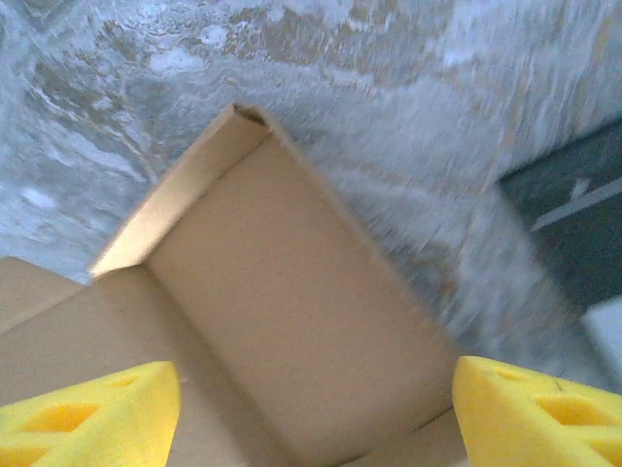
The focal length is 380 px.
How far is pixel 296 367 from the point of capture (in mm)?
244

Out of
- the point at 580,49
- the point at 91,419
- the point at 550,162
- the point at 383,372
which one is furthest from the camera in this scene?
the point at 383,372

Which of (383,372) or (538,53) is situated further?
(383,372)

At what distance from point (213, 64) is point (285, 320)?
160 mm

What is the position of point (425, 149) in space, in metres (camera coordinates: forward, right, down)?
(0.194, 0.058, -0.043)

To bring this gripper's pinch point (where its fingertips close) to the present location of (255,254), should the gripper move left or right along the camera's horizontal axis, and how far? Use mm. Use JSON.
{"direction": "left", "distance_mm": 37}

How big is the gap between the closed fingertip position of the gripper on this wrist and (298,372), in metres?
0.160

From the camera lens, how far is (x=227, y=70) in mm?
220

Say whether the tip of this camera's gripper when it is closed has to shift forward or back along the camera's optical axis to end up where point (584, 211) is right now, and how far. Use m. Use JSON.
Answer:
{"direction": "forward", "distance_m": 0.050}

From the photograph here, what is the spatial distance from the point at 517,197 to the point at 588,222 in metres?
0.027

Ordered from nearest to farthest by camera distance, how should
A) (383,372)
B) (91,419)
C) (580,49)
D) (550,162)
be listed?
(91,419) < (550,162) < (580,49) < (383,372)

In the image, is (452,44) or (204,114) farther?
(204,114)

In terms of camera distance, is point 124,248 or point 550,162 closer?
point 550,162

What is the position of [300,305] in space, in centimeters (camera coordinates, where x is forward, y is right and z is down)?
(23.4, -0.7, 4.4)

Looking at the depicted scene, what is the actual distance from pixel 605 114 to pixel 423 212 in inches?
3.54

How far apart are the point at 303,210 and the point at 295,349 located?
0.089 m

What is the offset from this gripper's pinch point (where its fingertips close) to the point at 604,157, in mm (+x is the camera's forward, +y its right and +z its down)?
(44, 106, -64)

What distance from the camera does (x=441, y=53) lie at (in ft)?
0.603

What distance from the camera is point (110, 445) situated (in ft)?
0.212

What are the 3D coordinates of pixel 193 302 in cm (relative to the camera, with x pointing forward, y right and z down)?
(25.9, -8.1, 4.7)

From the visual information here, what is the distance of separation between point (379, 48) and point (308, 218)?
0.097 meters

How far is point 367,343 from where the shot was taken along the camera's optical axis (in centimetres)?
22.5

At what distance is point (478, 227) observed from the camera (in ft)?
0.635

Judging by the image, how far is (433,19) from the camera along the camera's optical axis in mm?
182

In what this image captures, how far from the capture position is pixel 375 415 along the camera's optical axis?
23.3 centimetres

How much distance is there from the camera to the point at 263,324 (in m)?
0.245

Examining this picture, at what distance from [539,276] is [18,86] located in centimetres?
36.0
